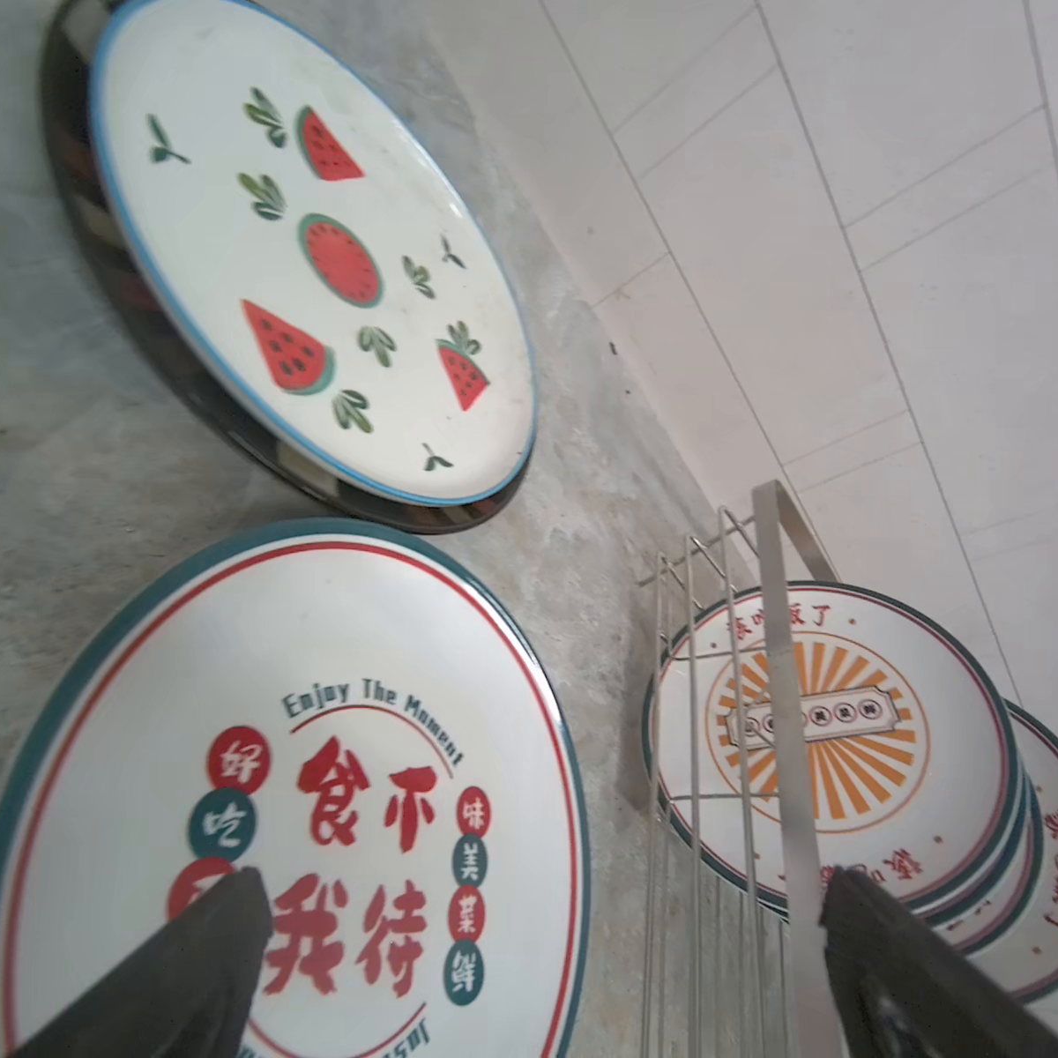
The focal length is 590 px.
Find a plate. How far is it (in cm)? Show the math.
Pixel: (304, 718)
Edges: (3, 788), (578, 788)
Span in the image = 578 − 3 = 575 px
Actual span ≈ 19.2 cm
Depth = focal length × actual span / span in the image = 590 × 19.2 / 575 = 19.7 cm
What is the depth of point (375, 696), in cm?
21.0
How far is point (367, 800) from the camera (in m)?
0.197
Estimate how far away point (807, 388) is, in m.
0.566
